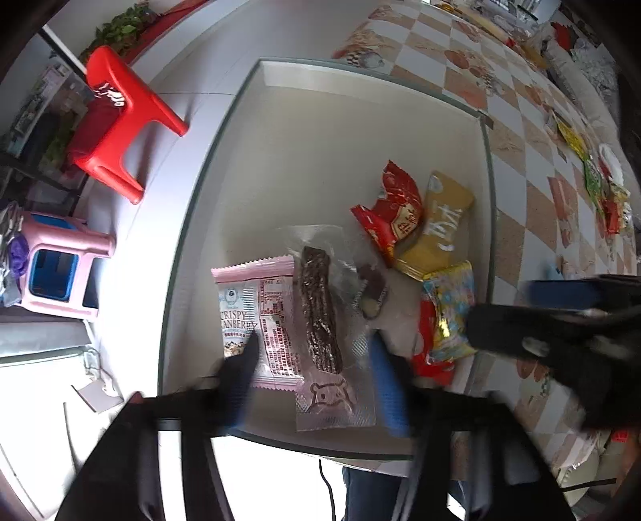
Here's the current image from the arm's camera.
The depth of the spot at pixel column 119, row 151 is 576 mm.
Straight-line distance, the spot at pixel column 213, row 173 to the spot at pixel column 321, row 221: 87 mm.
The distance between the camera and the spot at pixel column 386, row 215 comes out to 153 mm.
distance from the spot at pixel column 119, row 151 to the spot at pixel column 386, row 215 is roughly 926 mm
